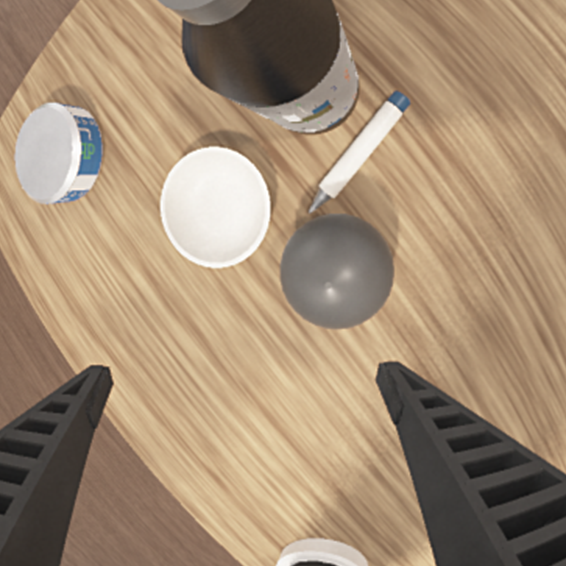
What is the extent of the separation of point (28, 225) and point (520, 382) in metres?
0.45

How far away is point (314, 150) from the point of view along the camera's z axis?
0.24m

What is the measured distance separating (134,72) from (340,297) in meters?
0.23

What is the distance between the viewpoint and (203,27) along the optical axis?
0.10m

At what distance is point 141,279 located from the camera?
0.30 meters

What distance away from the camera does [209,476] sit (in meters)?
0.34

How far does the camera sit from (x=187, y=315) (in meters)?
0.30

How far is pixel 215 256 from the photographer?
0.26 metres

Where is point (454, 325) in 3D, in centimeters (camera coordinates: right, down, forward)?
(11.5, 2.9, 24.7)

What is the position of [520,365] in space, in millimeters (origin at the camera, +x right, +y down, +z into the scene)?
(167, 60, 240)

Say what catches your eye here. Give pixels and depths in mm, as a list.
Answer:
- marker (360,148): 225 mm
- ball (337,272): 193 mm
- bowl (215,208): 267 mm
- can (58,153): 258 mm
- bottle (259,33): 107 mm

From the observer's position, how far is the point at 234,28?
0.10 meters

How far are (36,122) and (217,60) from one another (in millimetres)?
233

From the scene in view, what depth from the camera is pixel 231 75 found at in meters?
0.12
